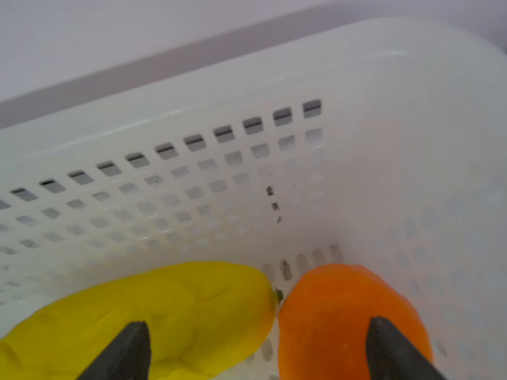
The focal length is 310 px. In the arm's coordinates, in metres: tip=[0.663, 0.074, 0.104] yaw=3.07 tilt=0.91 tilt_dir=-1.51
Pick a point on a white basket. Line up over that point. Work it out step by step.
White basket: pixel (371, 143)
Going straight down, the gripper lands at: (267, 327)
Offset right in the picture ≈ 0.046 m
Offset up in the picture ≈ 0.059 m
Picture right, in the arm's axes = (cos(yaw), sin(yaw)) = (cos(3.07), sin(3.07)) = (-0.997, 0.072)
Picture up, in the arm's axes = (-sin(yaw), cos(yaw)) = (-0.072, -0.997)
Move = offset right × picture right + offset up × picture up = 0.046 × (-0.997, 0.072) + 0.059 × (-0.072, -0.997) = (-0.050, -0.056) m
Goal = tip + move = (0.663, 0.074) + (-0.050, -0.056) = (0.613, 0.018) m
Length of the move = √((-0.050)² + (-0.056)²) = 0.075 m
Lined up before moving (within 0.02 m)? 0.075 ≥ 0.02, so no
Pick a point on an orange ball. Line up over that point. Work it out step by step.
Orange ball: pixel (337, 296)
Going straight down, the gripper lands at: (267, 327)
Offset right in the picture ≈ 0.029 m
Offset up in the picture ≈ 0.010 m
Picture right, in the arm's axes = (cos(yaw), sin(yaw)) = (cos(3.07), sin(3.07)) = (-0.997, 0.072)
Picture up, in the arm's axes = (-sin(yaw), cos(yaw)) = (-0.072, -0.997)
Move = offset right × picture right + offset up × picture up = 0.029 × (-0.997, 0.072) + 0.010 × (-0.072, -0.997) = (-0.030, -0.008) m
Goal = tip + move = (0.663, 0.074) + (-0.030, -0.008) = (0.633, 0.066) m
Length of the move = √((-0.030)² + (-0.008)²) = 0.031 m
Lined up before moving (within 0.02 m)? 0.031 ≥ 0.02, so no
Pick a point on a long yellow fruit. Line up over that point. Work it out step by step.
Long yellow fruit: pixel (206, 304)
Going straight down, the gripper lands at: (267, 327)
Offset right in the picture ≈ -0.024 m
Offset up in the picture ≈ 0.008 m
Picture right, in the arm's axes = (cos(yaw), sin(yaw)) = (cos(3.07), sin(3.07)) = (-0.997, 0.072)
Picture up, in the arm's axes = (-sin(yaw), cos(yaw)) = (-0.072, -0.997)
Move = offset right × picture right + offset up × picture up = -0.024 × (-0.997, 0.072) + 0.008 × (-0.072, -0.997) = (0.023, -0.010) m
Goal = tip + move = (0.663, 0.074) + (0.023, -0.010) = (0.686, 0.064) m
Length of the move = √(0.023² + (-0.010)²) = 0.025 m
Lined up before moving (within 0.02 m)? 0.025 ≥ 0.02, so no
